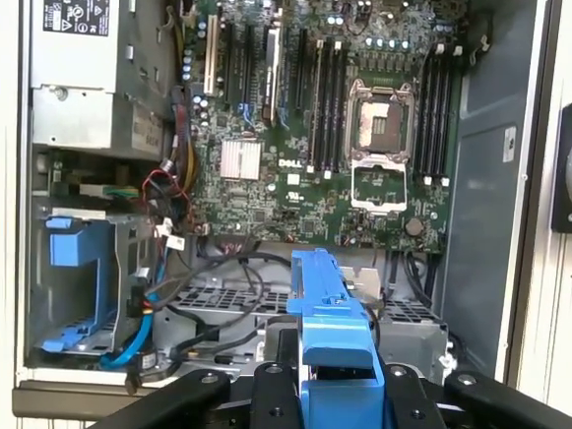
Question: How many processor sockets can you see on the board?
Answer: One.

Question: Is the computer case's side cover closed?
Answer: No, it's open.

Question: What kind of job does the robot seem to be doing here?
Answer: Assembling or disassembling a desktop computer.

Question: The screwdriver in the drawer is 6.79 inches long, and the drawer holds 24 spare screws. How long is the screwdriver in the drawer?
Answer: The screwdriver in the drawer is 6.79 inches long.

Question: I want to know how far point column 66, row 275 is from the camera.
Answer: Its depth is about 38.3cm.

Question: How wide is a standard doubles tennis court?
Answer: A doubles tennis court is 36 feet wide, or about 10.97 metres.

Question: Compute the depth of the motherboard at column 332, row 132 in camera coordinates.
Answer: 46.0cm or so.

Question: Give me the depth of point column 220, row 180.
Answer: That's 46.9cm.

